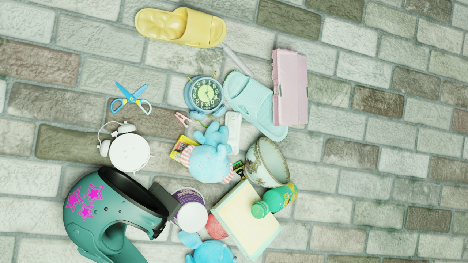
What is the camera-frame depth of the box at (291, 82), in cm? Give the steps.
Edges: (289, 49), (291, 125)
Physical size across the view ~ 23.8 cm
Size in pixels = sqrt((291 - 289)**2 + (125 - 49)**2) = 76 px
Focal length ~ 340 px
Depth = focal length * physical size / size in pixels = 340 * 23.8 / 76 = 106.5 cm
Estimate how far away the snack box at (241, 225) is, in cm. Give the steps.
Edges: (226, 193), (267, 246)
Physical size across the view ~ 19.8 cm
Size in pixels = sqrt((267 - 226)**2 + (246 - 193)**2) = 67 px
Depth = focal length * physical size / size in pixels = 340 * 19.8 / 67 = 100.5 cm
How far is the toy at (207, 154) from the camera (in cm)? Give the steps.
Edges: (213, 121), (213, 183)
Physical size across the view ~ 17.6 cm
Size in pixels = 183 - 121 = 62 px
Depth = focal length * physical size / size in pixels = 340 * 17.6 / 62 = 96.5 cm
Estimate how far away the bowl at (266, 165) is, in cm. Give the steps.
Edges: (266, 137), (266, 188)
Physical size across the view ~ 15.4 cm
Size in pixels = 188 - 137 = 51 px
Depth = focal length * physical size / size in pixels = 340 * 15.4 / 51 = 102.7 cm
